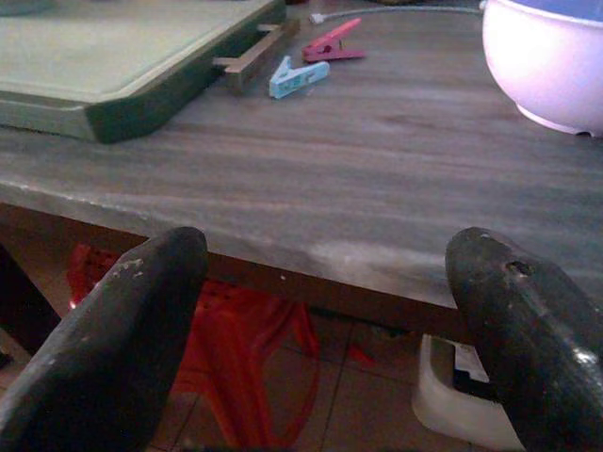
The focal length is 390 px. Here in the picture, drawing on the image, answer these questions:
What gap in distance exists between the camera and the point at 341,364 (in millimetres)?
845

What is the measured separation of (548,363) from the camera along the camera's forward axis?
61 millimetres

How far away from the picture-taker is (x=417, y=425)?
2.541 feet

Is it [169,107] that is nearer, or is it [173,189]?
[173,189]

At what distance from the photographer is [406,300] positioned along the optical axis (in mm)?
150

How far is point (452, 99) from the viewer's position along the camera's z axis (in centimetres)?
24.4

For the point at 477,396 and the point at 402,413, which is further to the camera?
the point at 402,413

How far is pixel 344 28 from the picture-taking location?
290 millimetres

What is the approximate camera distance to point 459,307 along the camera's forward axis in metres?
0.095

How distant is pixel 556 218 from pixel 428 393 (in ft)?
1.932

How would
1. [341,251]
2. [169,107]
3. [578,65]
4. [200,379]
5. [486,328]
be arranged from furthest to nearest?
[200,379]
[169,107]
[578,65]
[341,251]
[486,328]

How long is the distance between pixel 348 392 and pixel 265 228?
75.2 cm

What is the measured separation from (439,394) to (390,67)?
0.541 metres

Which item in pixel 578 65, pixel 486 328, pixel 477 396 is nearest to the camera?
pixel 486 328

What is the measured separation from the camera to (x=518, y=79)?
0.202 metres

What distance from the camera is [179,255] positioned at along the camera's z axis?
0.276 ft

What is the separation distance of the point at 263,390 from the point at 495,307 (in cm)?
50.1

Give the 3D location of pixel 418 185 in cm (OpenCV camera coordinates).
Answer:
(5.3, -1.9, 17.7)

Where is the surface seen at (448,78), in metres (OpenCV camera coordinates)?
(0.102, -0.105, 0.270)

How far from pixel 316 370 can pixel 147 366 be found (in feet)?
2.488

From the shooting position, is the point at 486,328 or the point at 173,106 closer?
the point at 486,328

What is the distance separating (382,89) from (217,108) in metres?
0.110

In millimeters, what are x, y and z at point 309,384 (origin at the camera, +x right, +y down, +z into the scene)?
(11, 314, 762)
